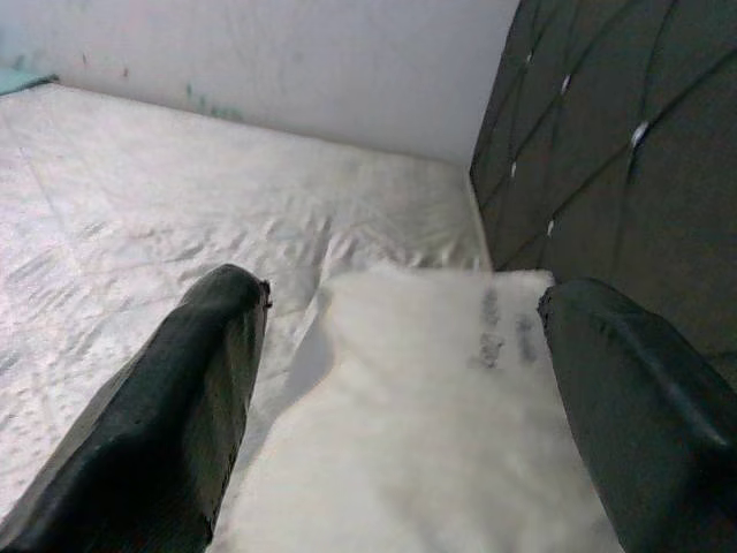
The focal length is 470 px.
Seen from the camera, of the pillow located at x=438, y=403 and the spot at pixel x=96, y=250 the further one is the spot at pixel x=96, y=250.
In this photo, of the spot at pixel x=389, y=311 and the spot at pixel x=115, y=267, the more distant one is the spot at pixel x=115, y=267.
Along the camera's viewing axis, the spot at pixel x=320, y=203 is 1020 mm out.
